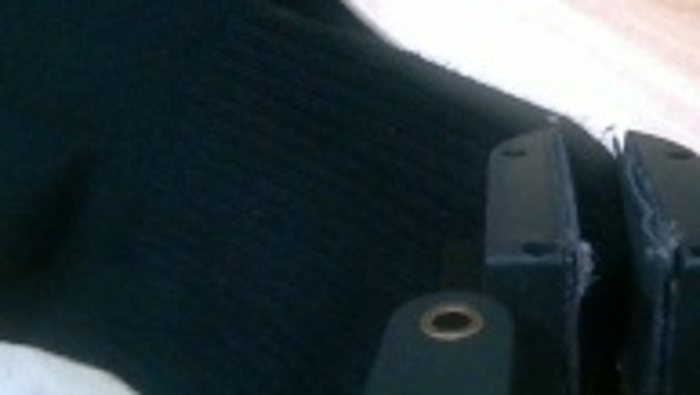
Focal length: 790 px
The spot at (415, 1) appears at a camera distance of 10.4 in.
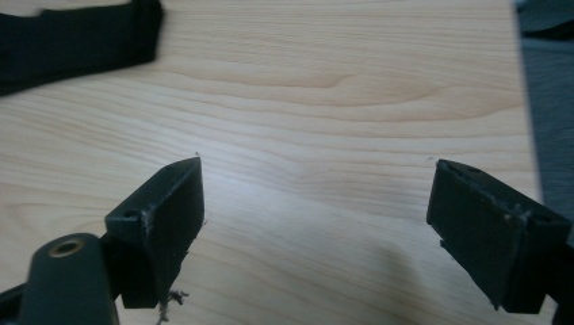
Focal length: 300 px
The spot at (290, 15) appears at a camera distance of 8.7 in.
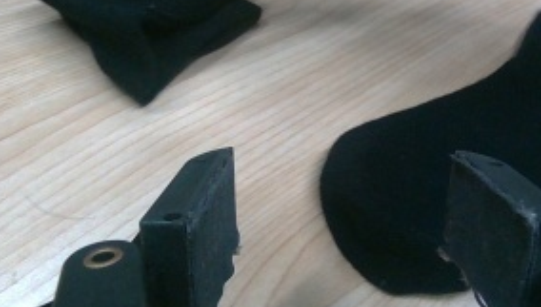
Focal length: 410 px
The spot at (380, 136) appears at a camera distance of 7.0 in.
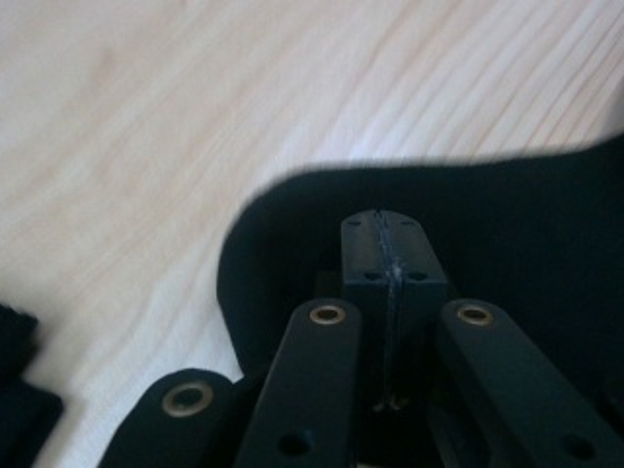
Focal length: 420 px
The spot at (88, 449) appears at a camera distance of 4.1 in.
